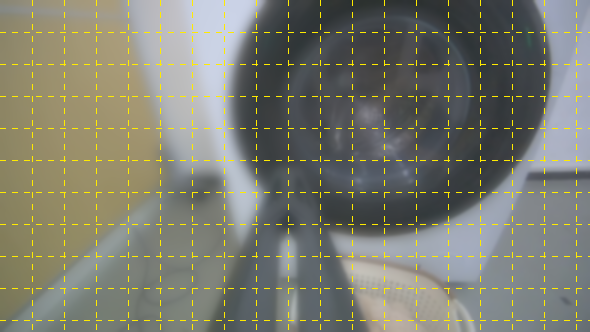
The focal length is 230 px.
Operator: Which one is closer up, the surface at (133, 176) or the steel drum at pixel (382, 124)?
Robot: The steel drum at pixel (382, 124)
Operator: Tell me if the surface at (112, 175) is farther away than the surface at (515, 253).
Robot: Yes
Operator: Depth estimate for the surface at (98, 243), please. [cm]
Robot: About 75.7 cm
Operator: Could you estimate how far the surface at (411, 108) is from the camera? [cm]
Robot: About 43.6 cm
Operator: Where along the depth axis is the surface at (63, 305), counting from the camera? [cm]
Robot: About 63.3 cm
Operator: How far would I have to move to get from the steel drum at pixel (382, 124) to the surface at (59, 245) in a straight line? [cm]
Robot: About 94.8 cm
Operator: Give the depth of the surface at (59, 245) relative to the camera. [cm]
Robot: About 63.4 cm
